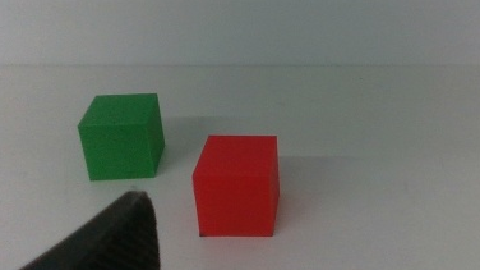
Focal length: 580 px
the green cube @ (120,124) from gripper fingertips: 14 in
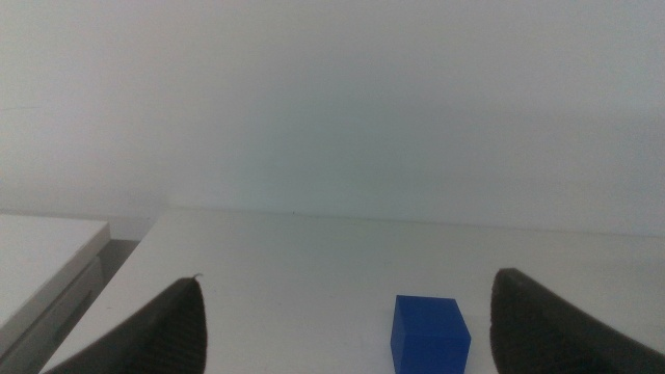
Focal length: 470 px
the blue cube from gripper fingertips: 10 in
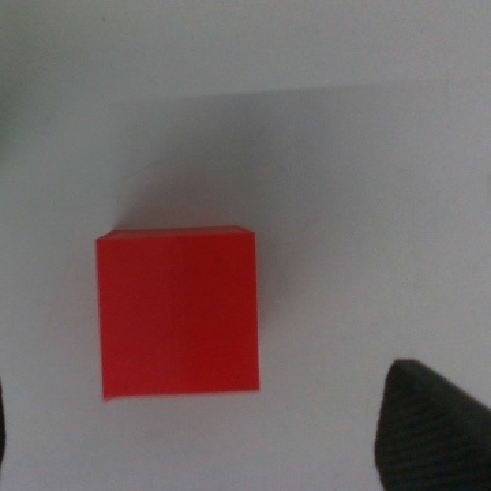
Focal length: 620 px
the red cube from gripper fingertips: 3 in
